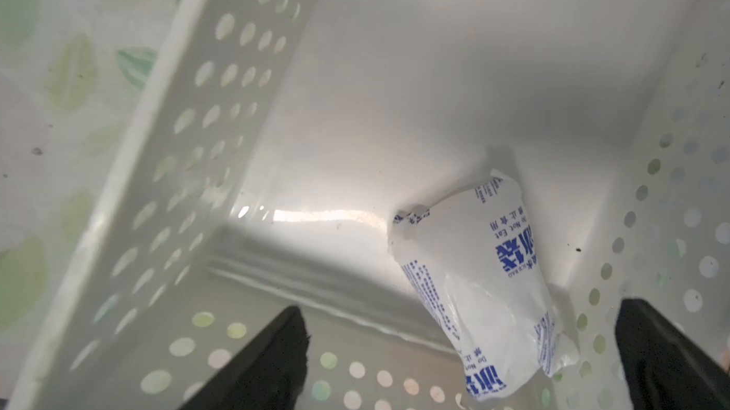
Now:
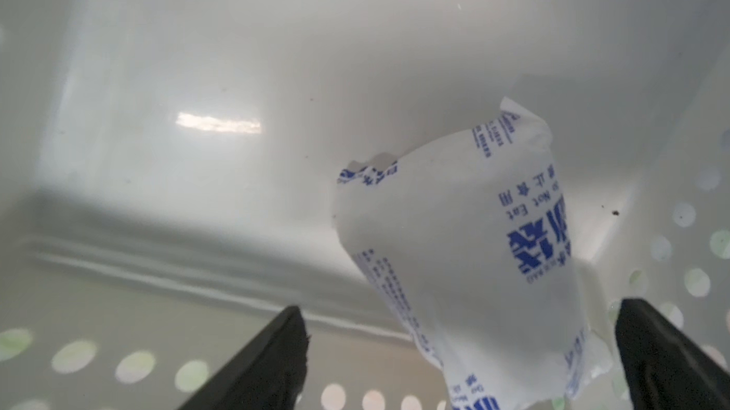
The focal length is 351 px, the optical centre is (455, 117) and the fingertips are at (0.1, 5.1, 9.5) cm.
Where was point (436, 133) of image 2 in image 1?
[452, 192]
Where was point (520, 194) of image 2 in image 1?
[502, 223]
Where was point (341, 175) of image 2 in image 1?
[395, 218]
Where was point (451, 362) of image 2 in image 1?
[465, 337]
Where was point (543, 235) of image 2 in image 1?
[517, 248]
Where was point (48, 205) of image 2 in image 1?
[226, 235]
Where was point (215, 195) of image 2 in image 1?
[320, 234]
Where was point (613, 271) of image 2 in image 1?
[579, 292]
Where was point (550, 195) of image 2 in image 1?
[520, 224]
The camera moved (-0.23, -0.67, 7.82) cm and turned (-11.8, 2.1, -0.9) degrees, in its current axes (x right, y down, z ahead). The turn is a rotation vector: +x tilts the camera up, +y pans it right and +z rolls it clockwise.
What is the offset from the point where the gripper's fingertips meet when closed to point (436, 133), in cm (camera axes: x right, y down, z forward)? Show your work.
In image 1: (452, 192)
Lens distortion: small, but non-square pixels can throw off triangulation
Depth by eye ~ 12.2 cm
Right of the camera = (x - centre x) * depth / focal length = (436 - 455) * 12.2 / 351 = -0.7 cm
Down from the camera = (y - centre y) * depth / focal length = (133 - 117) * 12.2 / 351 = 0.6 cm
Offset = (right, down, depth) - fingertips = (-0.7, 0.6, 12.2) - (0.1, 5.1, 9.5) = (-0.8, -4.5, 2.7) cm
Between the fingers? no
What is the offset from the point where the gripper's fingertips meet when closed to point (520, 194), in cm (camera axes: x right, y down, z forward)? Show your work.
In image 1: (502, 223)
Lens distortion: small, but non-square pixels can throw off triangulation
Depth by eye ~ 9.8 cm
Right of the camera = (x - centre x) * depth / focal length = (520 - 455) * 9.8 / 351 = 1.8 cm
Down from the camera = (y - centre y) * depth / focal length = (194 - 117) * 9.8 / 351 = 2.1 cm
Offset = (right, down, depth) - fingertips = (1.8, 2.1, 9.8) - (0.1, 5.1, 9.5) = (1.7, -3.0, 0.3) cm
Between the fingers? no
